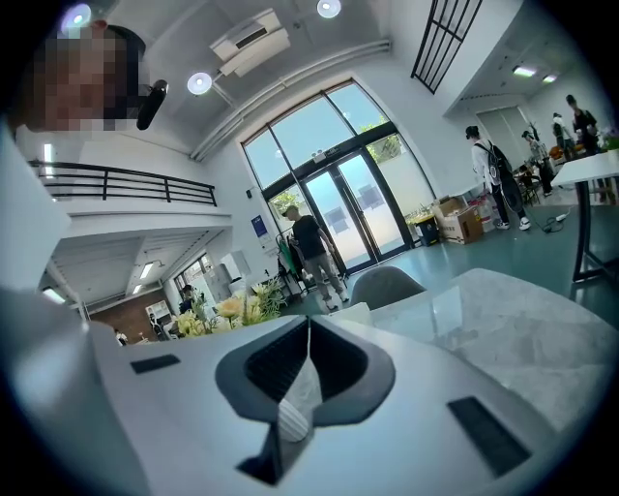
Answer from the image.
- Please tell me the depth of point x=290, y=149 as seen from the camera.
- 324.5 cm, roughly.
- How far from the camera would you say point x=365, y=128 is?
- Around 279.3 cm.
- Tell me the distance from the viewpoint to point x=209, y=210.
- About 289.2 cm.
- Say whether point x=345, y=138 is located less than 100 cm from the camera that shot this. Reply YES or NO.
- NO.
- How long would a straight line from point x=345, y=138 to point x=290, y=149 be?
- Close to 135.6 cm.
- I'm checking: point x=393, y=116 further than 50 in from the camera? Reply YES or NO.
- YES.
